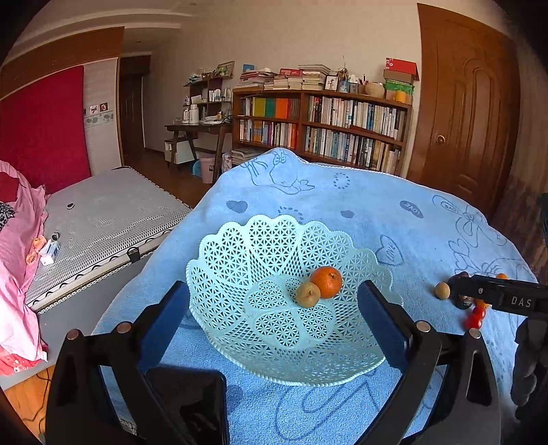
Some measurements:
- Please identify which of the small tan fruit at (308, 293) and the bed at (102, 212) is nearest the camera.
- The small tan fruit is closest.
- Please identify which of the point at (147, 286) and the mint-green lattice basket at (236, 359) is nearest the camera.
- The mint-green lattice basket at (236, 359) is closest.
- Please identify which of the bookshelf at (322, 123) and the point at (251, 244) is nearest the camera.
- The point at (251, 244) is closest.
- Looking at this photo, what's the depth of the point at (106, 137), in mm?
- 2327 mm, roughly.
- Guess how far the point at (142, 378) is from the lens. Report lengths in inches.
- About 1.7 in from the camera.
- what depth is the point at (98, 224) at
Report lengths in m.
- Approximately 0.909 m.
